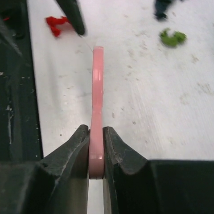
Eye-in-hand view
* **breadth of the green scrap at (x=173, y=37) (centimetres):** 3.4
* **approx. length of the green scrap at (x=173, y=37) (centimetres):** 5.5
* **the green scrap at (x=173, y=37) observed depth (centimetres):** 40.5
